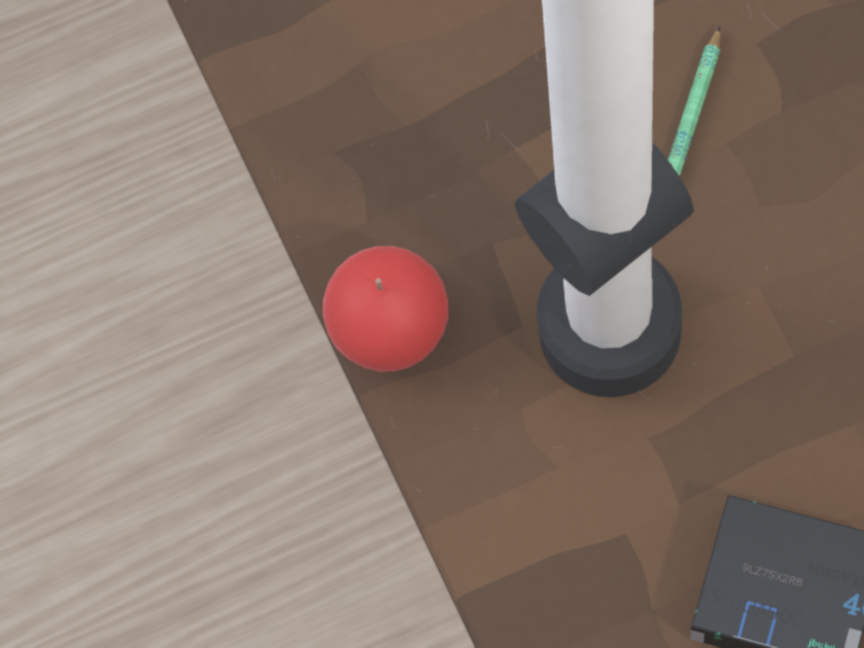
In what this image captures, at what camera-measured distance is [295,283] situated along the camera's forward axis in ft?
7.05

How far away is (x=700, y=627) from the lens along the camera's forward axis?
4.349 feet

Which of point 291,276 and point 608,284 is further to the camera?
point 291,276

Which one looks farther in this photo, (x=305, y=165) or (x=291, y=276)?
(x=291, y=276)

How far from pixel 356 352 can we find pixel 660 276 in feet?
0.52

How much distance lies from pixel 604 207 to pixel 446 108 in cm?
27.8

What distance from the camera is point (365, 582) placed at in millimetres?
2062

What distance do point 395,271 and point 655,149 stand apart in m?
0.19

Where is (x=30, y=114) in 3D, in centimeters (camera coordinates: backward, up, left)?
(-221.9, 16.9, 32.3)

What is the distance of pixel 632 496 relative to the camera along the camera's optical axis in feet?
4.52

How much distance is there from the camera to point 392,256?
137.6 centimetres

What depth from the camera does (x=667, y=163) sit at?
1232 mm

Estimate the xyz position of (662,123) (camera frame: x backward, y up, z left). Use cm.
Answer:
(-144.8, 10.5, -12.1)

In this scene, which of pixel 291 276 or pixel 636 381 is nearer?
pixel 636 381

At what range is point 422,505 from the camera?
4.547 ft

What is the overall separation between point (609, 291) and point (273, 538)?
828 mm

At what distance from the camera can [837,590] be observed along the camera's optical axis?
1.33 m
